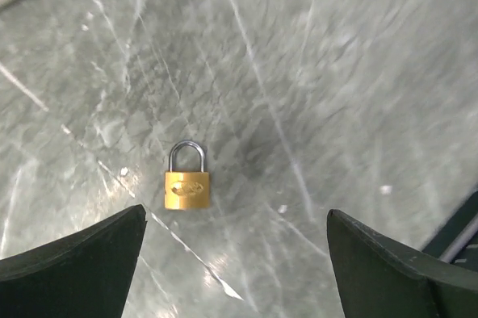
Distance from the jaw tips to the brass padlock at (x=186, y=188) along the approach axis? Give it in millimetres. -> About 78 millimetres along the axis.
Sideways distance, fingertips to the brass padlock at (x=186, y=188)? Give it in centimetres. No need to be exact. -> That's 5 centimetres to the left.
